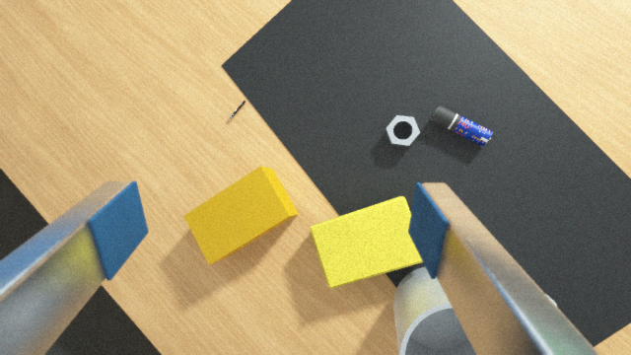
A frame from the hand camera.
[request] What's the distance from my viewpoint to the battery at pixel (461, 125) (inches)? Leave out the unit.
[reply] 10.9
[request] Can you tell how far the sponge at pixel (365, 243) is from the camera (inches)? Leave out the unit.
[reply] 10.9
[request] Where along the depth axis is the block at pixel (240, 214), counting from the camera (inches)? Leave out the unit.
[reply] 11.5
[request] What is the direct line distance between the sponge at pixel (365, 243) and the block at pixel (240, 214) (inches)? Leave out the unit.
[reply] 4.5
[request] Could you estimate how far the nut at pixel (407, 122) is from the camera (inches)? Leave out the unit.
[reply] 11.4
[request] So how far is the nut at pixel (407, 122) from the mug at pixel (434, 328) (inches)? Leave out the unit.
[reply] 7.2
